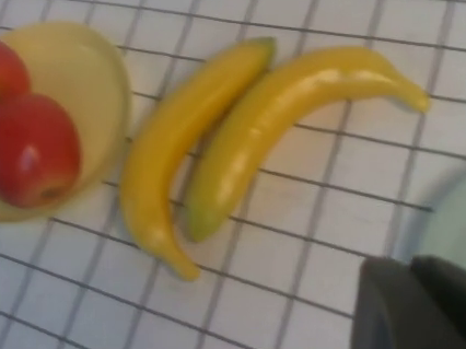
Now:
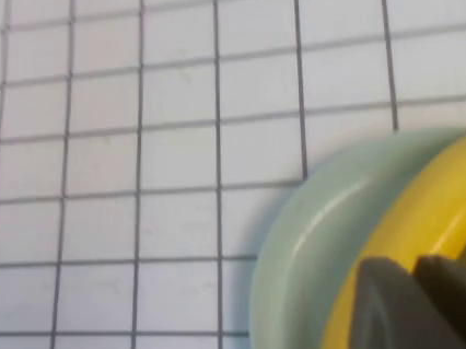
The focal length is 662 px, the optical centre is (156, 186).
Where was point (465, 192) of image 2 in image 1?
out of view
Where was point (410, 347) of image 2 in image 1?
on the gripper
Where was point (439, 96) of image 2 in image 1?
out of view
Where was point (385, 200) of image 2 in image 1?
out of view
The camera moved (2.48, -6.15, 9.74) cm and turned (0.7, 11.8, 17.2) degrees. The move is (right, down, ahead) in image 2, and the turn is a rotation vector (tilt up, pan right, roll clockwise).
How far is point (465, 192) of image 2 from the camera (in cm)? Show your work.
Same point in image 1: out of view, so can't triangulate
Depth ≈ 31.6 cm
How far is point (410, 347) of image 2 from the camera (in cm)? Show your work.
Same point in image 1: it moves with the camera, so can't triangulate
Depth ≈ 7.2 cm
